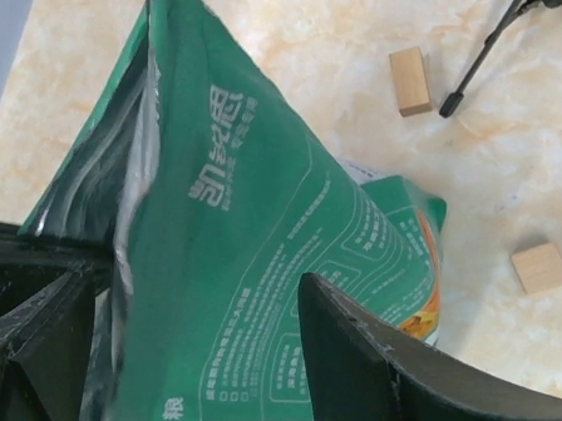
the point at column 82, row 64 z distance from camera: 62.6 centimeters.
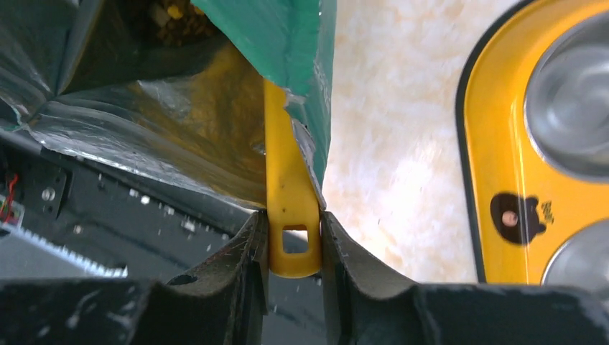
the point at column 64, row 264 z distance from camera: 40.2 centimeters.
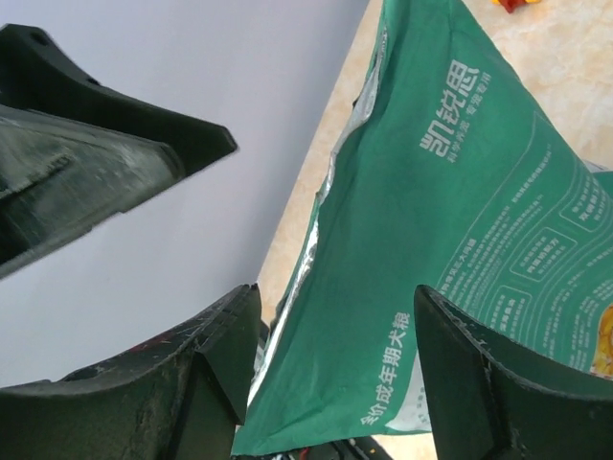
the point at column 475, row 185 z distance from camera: 18.2 centimeters.
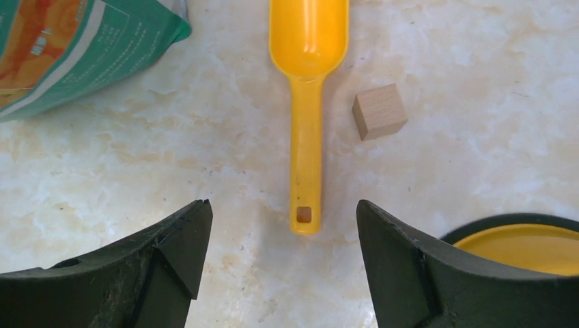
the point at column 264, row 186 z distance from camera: 24.2 centimeters.
